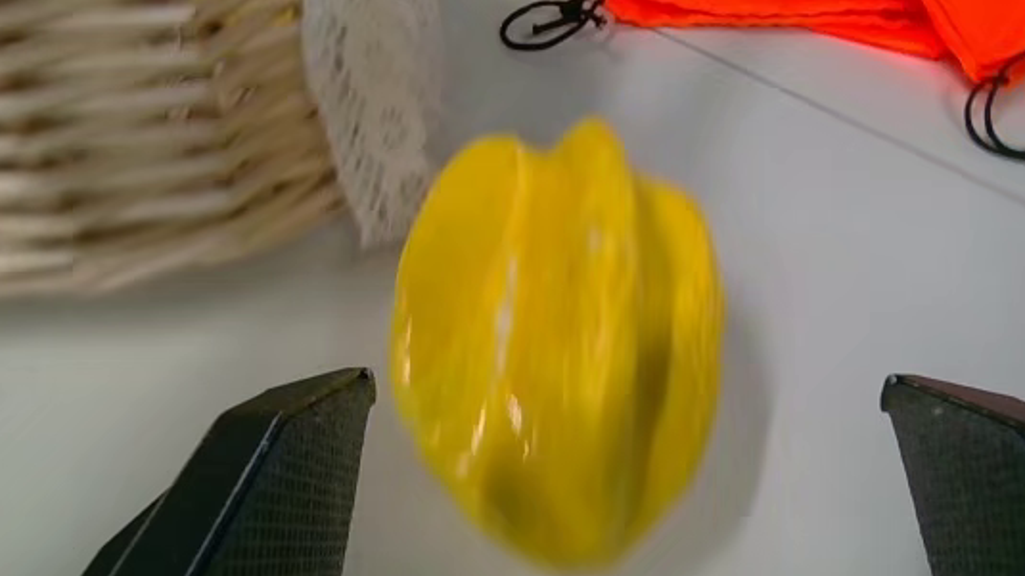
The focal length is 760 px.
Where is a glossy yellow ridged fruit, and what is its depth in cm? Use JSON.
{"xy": [560, 307], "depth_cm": 14.4}
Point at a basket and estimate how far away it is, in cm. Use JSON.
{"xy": [138, 138], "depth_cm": 15.4}
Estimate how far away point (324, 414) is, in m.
0.084
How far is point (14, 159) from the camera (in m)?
0.147
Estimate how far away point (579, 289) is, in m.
0.145
